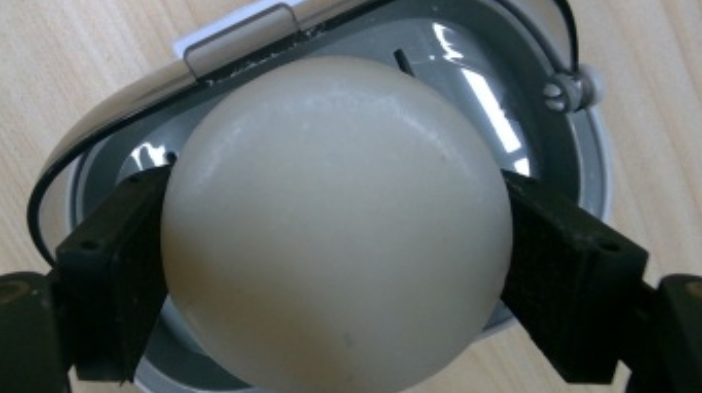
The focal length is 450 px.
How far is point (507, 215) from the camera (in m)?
0.08
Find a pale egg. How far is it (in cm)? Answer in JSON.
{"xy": [336, 229], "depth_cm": 7.5}
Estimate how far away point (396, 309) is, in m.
0.08
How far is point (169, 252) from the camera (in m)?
0.08
